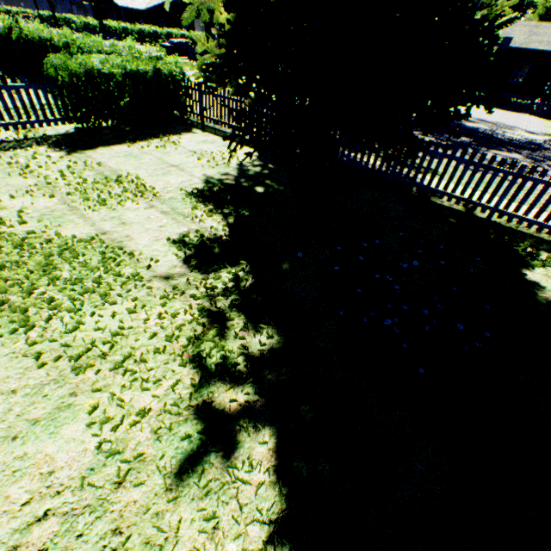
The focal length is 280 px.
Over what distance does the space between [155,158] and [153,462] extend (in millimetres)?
7270

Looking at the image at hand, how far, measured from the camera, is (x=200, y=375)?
9.41 ft

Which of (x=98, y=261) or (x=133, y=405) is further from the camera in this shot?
(x=98, y=261)

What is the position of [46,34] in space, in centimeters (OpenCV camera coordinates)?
(-1035, -1093, 1247)

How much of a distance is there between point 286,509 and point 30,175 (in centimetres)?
766

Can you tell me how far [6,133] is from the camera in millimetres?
7723

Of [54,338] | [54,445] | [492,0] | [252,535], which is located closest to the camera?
[252,535]

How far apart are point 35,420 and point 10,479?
16.9 inches

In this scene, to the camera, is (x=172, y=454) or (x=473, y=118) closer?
(x=172, y=454)

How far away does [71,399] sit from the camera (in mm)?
2568

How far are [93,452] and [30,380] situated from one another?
1049 millimetres

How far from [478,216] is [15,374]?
8764mm

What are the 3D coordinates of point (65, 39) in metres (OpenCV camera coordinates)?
(-8.79, -9.87, 11.51)

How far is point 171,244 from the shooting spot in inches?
176

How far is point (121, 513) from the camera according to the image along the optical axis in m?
2.01

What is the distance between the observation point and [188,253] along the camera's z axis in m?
4.41

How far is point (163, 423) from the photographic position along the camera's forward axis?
8.17ft

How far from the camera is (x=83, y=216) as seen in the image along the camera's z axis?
491 centimetres

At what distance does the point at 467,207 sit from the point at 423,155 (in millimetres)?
1665

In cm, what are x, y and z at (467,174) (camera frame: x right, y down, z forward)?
(616, -324, 882)

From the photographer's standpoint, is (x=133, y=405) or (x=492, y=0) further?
(x=492, y=0)

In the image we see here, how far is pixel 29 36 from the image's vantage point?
43.3ft

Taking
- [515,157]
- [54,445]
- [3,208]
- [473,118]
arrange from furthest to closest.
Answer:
[473,118] → [515,157] → [3,208] → [54,445]
